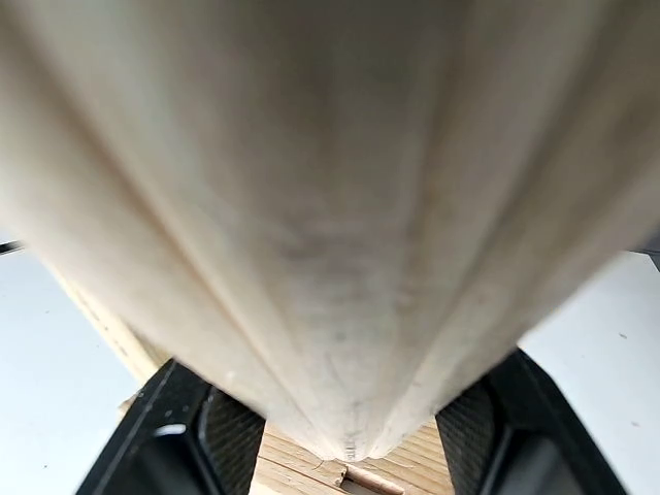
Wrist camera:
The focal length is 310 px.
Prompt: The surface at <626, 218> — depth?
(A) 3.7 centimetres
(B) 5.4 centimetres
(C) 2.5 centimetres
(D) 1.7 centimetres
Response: (B) 5.4 centimetres

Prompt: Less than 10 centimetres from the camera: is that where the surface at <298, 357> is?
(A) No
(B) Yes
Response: (B) Yes

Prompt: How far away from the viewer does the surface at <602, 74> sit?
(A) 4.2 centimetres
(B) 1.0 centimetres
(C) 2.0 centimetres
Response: (A) 4.2 centimetres

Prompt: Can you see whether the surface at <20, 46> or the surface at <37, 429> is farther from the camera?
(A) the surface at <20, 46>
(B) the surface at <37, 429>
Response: (B) the surface at <37, 429>

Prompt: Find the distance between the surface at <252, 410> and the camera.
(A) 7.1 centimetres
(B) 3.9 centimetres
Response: (A) 7.1 centimetres

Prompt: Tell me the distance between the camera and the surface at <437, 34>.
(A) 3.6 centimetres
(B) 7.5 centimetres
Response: (A) 3.6 centimetres

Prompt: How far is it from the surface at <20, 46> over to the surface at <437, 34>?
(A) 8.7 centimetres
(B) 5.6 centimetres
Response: (B) 5.6 centimetres

